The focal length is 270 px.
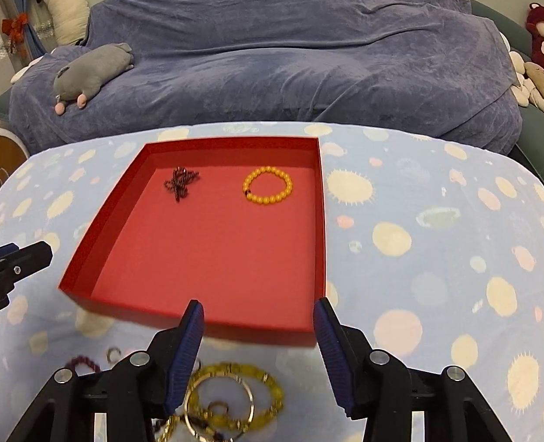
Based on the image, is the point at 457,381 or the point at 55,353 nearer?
the point at 457,381

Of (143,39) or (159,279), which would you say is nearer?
(159,279)

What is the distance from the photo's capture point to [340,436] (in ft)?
0.510

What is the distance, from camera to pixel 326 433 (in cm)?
15.8

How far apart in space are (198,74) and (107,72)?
18.62 inches

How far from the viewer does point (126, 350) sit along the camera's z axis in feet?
0.673

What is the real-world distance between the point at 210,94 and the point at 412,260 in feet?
2.575

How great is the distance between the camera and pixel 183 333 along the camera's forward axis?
87 mm

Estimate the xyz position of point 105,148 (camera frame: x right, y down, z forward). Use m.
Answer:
(-0.330, -0.151, 0.454)

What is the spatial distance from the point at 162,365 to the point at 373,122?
0.916 meters

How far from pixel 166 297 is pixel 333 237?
18.2cm

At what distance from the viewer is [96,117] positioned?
2.729 ft

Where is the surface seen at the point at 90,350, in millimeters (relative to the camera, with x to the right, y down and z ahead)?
(-181, 126, 202)

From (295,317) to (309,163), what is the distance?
208 mm

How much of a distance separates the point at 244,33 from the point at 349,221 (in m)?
1.099

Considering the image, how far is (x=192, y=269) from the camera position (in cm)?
26.4

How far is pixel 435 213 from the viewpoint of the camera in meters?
0.304

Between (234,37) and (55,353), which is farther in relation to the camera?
(234,37)

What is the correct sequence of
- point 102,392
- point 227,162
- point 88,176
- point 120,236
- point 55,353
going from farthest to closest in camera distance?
point 88,176
point 227,162
point 120,236
point 55,353
point 102,392

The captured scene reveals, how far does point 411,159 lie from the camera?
1.249 feet

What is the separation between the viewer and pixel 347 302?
0.235 meters

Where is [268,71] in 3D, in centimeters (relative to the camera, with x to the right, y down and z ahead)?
(-0.5, -49.7, 79.9)

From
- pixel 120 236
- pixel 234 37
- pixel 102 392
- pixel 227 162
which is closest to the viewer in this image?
pixel 102 392
